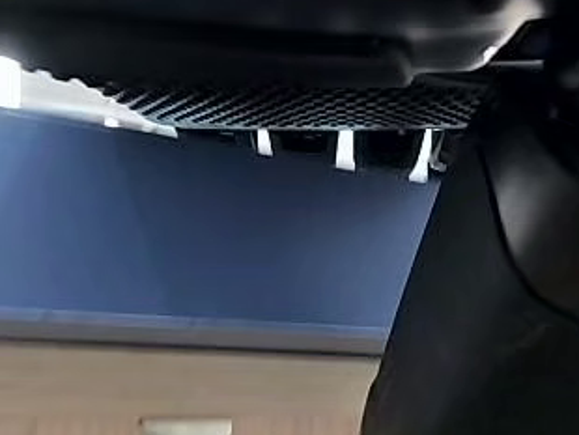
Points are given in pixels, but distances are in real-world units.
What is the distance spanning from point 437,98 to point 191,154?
50 mm

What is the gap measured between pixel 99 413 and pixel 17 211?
0.181ft

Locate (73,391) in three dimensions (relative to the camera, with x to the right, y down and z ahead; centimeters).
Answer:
(-4.8, 3.9, 13.3)

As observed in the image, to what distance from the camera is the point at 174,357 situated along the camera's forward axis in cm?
13.8

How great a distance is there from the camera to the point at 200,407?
144mm

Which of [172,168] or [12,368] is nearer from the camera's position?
[172,168]

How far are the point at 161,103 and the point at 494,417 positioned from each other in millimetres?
60

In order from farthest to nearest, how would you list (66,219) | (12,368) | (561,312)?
(12,368) > (66,219) > (561,312)

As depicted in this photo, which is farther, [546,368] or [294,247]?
[294,247]

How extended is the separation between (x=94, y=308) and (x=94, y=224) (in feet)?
0.047

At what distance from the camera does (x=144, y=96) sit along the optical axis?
79mm

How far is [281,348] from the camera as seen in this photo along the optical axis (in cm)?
11.9

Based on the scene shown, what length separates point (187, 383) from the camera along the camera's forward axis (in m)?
0.139

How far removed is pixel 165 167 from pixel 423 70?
5.8 centimetres

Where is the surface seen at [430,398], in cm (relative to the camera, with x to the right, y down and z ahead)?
(1.7, 2.1, 6.4)

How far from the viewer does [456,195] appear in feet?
0.206

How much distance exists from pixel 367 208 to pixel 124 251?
4.5cm

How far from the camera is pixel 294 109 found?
3.15 inches

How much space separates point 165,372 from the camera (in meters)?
0.138

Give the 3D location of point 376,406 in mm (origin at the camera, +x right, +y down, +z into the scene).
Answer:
(12, 26, 75)

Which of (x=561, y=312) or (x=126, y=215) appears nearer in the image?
(x=561, y=312)

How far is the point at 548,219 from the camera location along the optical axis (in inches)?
2.03

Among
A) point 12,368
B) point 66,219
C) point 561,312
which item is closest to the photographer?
point 561,312
